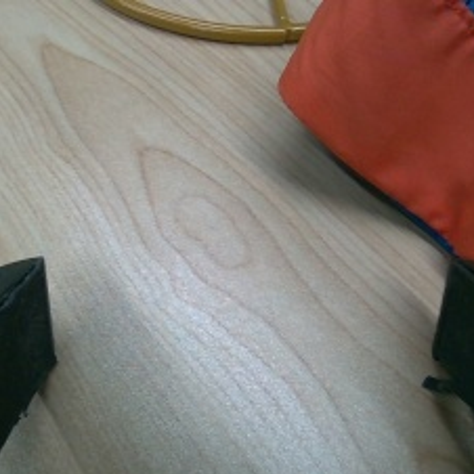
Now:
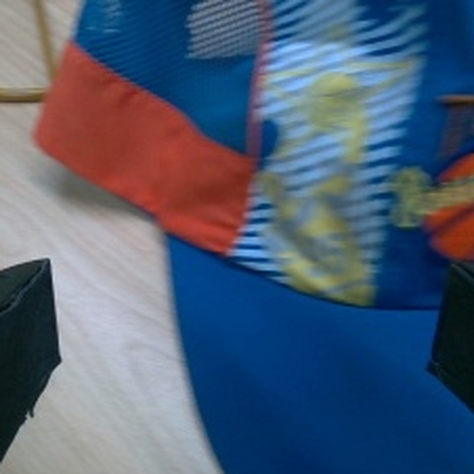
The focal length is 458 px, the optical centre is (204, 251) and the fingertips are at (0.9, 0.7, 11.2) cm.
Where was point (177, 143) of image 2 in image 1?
out of view
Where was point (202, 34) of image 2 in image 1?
out of view
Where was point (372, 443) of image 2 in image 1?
out of view
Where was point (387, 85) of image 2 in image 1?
out of view
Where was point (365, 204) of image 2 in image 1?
out of view
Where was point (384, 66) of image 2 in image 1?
out of view
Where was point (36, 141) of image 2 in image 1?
[281, 97]
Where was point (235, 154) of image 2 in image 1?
out of view
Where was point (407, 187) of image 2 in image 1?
out of view
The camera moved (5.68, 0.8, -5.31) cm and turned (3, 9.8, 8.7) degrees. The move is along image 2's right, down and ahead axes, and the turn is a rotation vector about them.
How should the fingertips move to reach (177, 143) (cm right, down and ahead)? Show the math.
In image 1: out of view, so can't triangulate
Depth by eye ≈ 15.6 cm
Right of the camera = (x − centre x) × depth ÷ focal length = (177 − 204) × 15.6 ÷ 458 = -0.9 cm
Down from the camera = (y − centre y) × depth ÷ focal length = (143 − 251) × 15.6 ÷ 458 = -3.7 cm
From the fingertips = (right, down, depth) − fingertips = (-0.9, -3.7, 15.6) − (0.9, 0.7, 11.2) = (-1.8, -4.4, 4.4) cm
Would the fingertips close on that exact spot? no
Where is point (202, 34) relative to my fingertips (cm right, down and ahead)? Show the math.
In image 1: out of view, so can't triangulate
Depth by eye ≈ 14.1 cm
Right of the camera = (x − centre x) × depth ÷ focal length = (202 − 204) × 14.1 ÷ 458 = -0.1 cm
Down from the camera = (y − centre y) × depth ÷ focal length = (34 − 251) × 14.1 ÷ 458 = -6.7 cm
From the fingertips = (right, down, depth) − fingertips = (-0.1, -6.7, 14.1) − (0.9, 0.7, 11.2) = (-1.0, -7.4, 2.9) cm
Would the fingertips close on that exact spot? no
